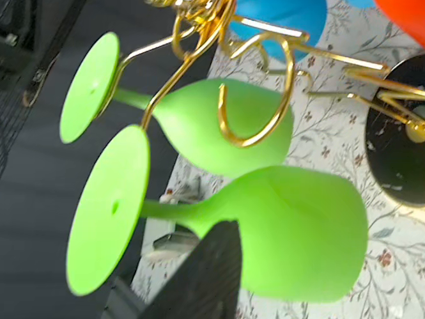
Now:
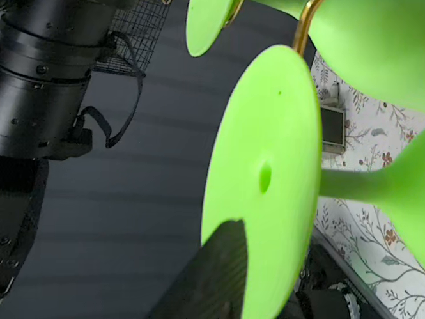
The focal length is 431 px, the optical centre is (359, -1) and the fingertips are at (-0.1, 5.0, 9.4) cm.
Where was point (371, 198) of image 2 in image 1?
[183, 221]
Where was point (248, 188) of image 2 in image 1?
[105, 212]
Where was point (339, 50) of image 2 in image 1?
[182, 134]
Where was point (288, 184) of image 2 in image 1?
[126, 203]
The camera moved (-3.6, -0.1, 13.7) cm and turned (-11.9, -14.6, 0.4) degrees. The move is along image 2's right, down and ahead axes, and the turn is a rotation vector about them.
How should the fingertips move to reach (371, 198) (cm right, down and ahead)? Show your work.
Same point in image 1: (183, 221)
Lens distortion: small, but non-square pixels can throw off triangulation
Estimated depth ≈ 15.1 cm
Right of the camera ≈ 0.4 cm
Down from the camera ≈ 6.5 cm
From the fingertips = (right, down, depth) − fingertips = (0.4, 6.5, 15.1) − (-0.1, 5.0, 9.4) = (0.5, 1.5, 5.7) cm
Between the fingers? no
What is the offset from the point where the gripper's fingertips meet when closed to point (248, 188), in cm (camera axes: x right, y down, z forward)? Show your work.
Same point in image 1: (105, 212)
Lens distortion: small, but non-square pixels can throw off triangulation
Estimated depth ≈ 13.8 cm
Right of the camera ≈ -3.5 cm
Down from the camera ≈ 5.7 cm
From the fingertips = (right, down, depth) − fingertips = (-3.5, 5.7, 13.8) − (-0.1, 5.0, 9.4) = (-3.4, 0.7, 4.4) cm
Between the fingers? no
